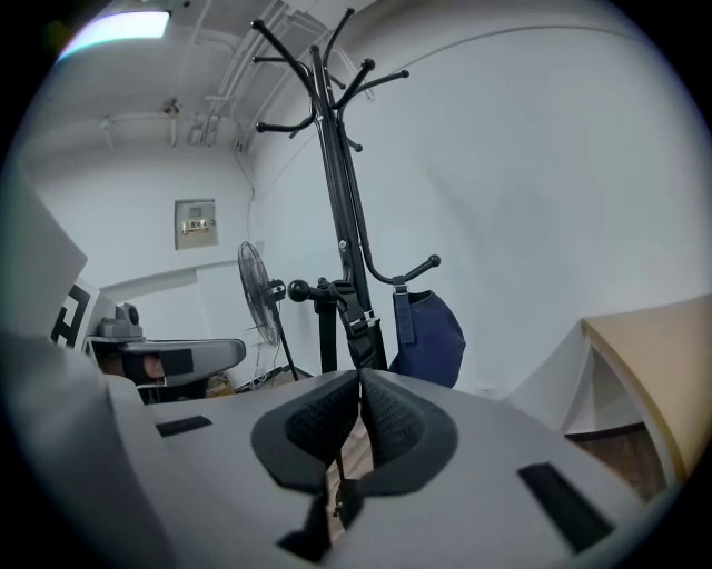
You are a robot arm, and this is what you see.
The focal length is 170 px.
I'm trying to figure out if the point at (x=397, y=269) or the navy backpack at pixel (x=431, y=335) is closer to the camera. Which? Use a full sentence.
Of the point at (x=397, y=269) and the navy backpack at pixel (x=431, y=335), the one in front from the camera's view is the navy backpack at pixel (x=431, y=335).
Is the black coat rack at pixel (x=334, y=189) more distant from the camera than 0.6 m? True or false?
False.
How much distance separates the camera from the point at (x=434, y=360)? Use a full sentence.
From the lens, the point at (x=434, y=360) is about 0.224 m away.
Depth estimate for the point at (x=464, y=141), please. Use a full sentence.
Relative to the camera, the point at (x=464, y=141) sits at a depth of 0.529 m.
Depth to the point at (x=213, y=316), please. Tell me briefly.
The depth of the point at (x=213, y=316) is 1.697 m.
